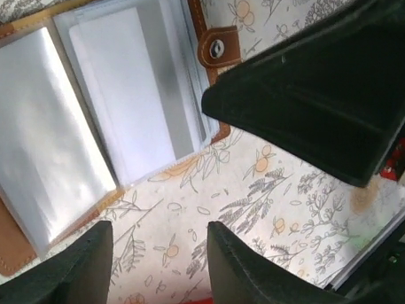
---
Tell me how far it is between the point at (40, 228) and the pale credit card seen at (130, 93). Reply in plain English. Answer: A straight line from the point at (40, 228) to the pale credit card seen at (130, 93) would be 0.081 meters long.
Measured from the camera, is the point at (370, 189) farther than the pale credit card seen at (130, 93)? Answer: yes
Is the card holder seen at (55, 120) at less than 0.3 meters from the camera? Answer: yes
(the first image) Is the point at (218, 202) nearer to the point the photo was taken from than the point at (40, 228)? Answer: no
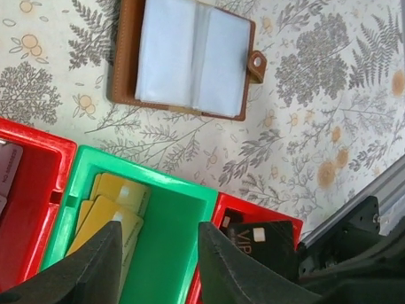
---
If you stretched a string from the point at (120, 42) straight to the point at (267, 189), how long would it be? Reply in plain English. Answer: The distance separating the point at (120, 42) and the point at (267, 189) is roughly 0.246 meters.
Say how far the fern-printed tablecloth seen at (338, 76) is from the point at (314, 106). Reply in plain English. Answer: The actual distance between the fern-printed tablecloth seen at (338, 76) and the point at (314, 106) is close to 0.062 meters.
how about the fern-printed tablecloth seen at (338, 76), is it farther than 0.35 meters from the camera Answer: yes
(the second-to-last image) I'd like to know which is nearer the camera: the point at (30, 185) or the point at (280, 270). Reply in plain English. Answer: The point at (30, 185) and the point at (280, 270) differ in depth, and the closer of them is the point at (280, 270).
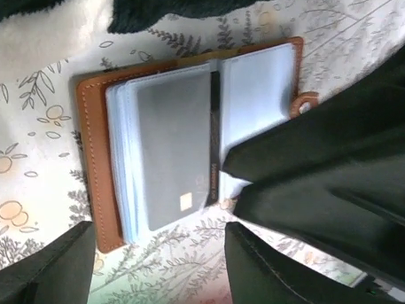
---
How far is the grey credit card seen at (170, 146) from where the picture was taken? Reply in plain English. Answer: Along the camera's viewing axis, the grey credit card seen at (170, 146) is 0.213 meters out.
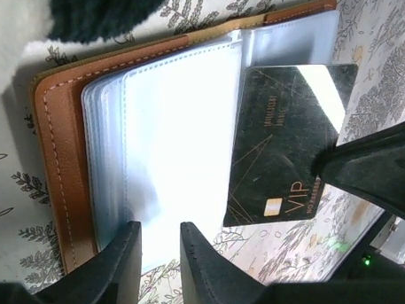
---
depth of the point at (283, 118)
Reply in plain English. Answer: Seen from the camera, the point at (283, 118) lies at a depth of 0.177 meters.
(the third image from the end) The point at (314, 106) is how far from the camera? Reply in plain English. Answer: The distance between the lens and the point at (314, 106) is 0.501 meters.
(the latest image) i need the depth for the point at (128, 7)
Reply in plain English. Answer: The z-distance from the camera to the point at (128, 7) is 0.116 meters.
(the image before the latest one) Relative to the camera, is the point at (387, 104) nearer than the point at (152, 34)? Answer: yes
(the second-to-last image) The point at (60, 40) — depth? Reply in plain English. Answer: The camera is separated from the point at (60, 40) by 0.101 meters.
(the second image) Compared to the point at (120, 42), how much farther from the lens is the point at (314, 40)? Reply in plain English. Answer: Seen from the camera, the point at (314, 40) lies further off than the point at (120, 42) by about 0.176 meters.
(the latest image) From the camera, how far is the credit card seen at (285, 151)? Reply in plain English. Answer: The camera is separated from the credit card seen at (285, 151) by 0.187 meters.
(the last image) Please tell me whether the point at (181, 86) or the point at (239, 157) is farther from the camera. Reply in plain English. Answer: Between the point at (239, 157) and the point at (181, 86), the one that lies farther from the camera is the point at (239, 157).
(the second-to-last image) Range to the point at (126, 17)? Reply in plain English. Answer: Measured from the camera, the point at (126, 17) is 0.117 meters away.
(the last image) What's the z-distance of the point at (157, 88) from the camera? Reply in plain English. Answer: Relative to the camera, the point at (157, 88) sits at a depth of 0.122 meters.
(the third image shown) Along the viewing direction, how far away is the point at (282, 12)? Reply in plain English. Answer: The point at (282, 12) has a depth from the camera of 0.250 meters.
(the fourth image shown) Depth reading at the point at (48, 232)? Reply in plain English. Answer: Along the camera's viewing axis, the point at (48, 232) is 0.125 meters out.
